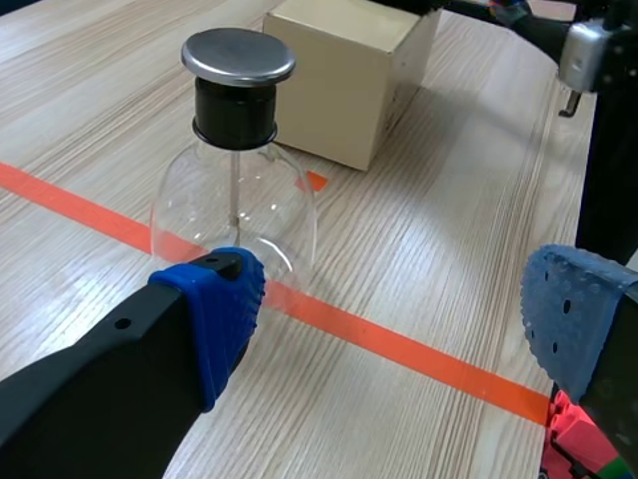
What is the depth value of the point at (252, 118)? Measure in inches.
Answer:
Somewhere near 9.4 inches.
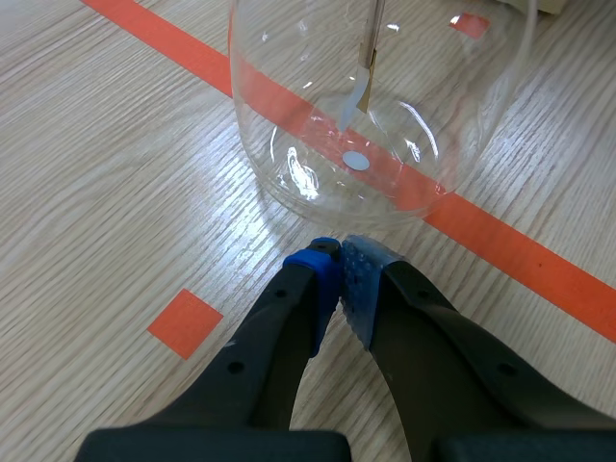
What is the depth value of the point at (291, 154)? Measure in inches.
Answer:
Somewhere near 6.7 inches.
